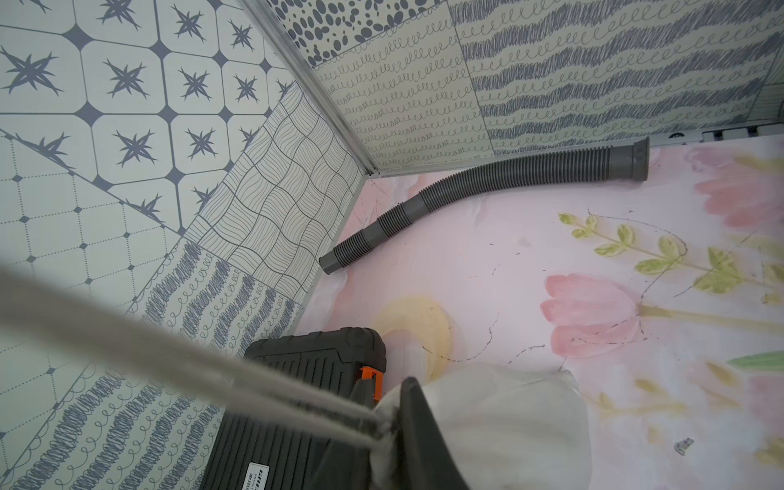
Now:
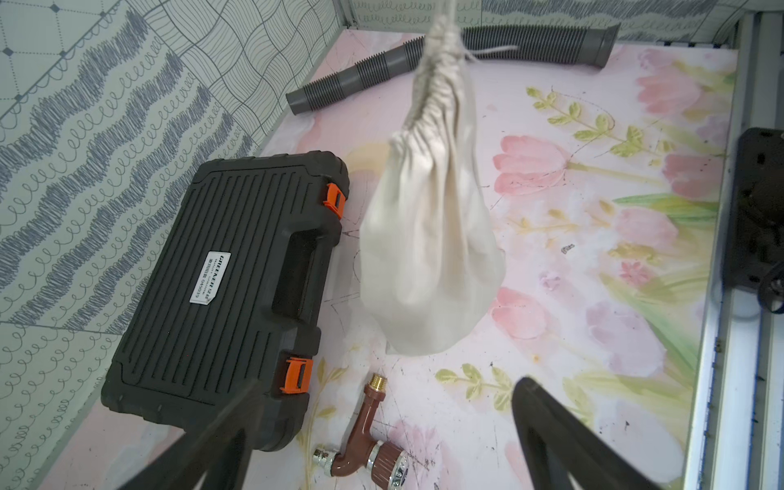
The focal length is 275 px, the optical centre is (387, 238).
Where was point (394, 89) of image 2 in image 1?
[417, 233]
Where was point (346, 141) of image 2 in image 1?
[379, 296]
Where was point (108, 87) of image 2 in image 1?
[168, 310]
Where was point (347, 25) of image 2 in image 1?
[369, 173]
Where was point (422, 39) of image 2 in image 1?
[436, 186]
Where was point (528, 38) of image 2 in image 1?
[545, 165]
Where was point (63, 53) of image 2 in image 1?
[134, 298]
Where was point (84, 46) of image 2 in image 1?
[151, 285]
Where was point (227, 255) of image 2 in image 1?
[265, 469]
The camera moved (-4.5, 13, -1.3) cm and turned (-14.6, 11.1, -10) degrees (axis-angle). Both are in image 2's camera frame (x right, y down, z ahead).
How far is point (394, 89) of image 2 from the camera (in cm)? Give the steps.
In image 1: (417, 233)
Lens distortion: small, but non-square pixels can throw off triangulation
Depth ≈ 54.3 cm
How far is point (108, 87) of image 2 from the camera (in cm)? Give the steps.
In image 1: (168, 310)
Lens distortion: small, but non-square pixels can throw off triangulation
Depth ≈ 37.8 cm
